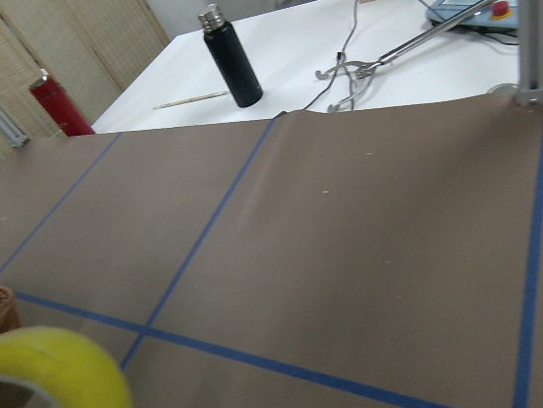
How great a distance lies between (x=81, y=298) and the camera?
64.7 centimetres

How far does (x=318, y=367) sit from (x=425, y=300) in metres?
0.120

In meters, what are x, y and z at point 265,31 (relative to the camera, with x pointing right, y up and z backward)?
(-0.017, 0.504, -1.326)

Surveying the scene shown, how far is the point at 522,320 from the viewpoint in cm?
38.6

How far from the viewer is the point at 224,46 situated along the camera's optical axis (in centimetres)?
97.5

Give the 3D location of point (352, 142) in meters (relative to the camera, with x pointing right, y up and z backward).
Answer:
(0.115, 0.088, -0.643)

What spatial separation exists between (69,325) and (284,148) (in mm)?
398

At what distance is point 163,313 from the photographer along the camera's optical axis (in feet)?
1.844

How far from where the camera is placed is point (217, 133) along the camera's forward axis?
32.08 inches

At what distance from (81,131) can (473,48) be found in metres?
0.938

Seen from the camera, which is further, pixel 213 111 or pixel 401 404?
pixel 213 111

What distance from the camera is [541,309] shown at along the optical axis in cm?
38.7

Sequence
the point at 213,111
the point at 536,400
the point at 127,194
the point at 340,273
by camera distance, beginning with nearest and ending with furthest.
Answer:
1. the point at 536,400
2. the point at 340,273
3. the point at 127,194
4. the point at 213,111

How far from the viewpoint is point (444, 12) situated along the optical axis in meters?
0.939

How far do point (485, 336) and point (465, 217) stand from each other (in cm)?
13.6

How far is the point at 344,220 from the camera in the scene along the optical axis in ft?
1.796

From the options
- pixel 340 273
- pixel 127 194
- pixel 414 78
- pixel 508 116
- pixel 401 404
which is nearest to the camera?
pixel 401 404

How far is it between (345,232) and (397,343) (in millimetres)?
152

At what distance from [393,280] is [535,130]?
0.248 meters

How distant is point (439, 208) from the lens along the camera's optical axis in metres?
0.502

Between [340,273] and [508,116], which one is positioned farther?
[508,116]

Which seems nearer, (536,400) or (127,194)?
(536,400)

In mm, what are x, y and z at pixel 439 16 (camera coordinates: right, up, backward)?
(347, 388, -941)
